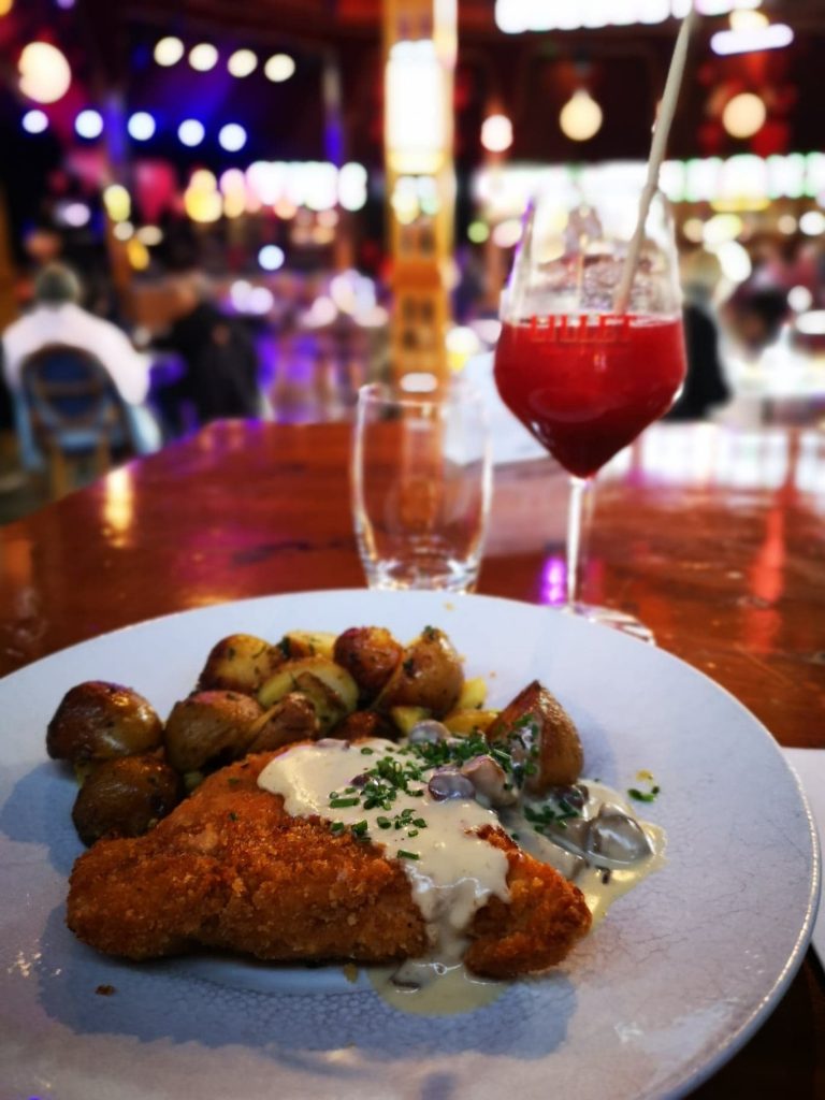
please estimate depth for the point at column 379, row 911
47.6 cm
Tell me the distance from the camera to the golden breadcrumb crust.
48.3 cm
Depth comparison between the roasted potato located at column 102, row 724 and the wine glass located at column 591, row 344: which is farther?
the wine glass
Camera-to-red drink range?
68.6 cm
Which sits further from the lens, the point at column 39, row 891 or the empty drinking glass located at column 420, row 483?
the empty drinking glass located at column 420, row 483
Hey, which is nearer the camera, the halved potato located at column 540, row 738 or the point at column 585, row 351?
the halved potato located at column 540, row 738
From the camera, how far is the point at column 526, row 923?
45.7 cm
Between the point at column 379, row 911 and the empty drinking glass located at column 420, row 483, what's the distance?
33.3 cm
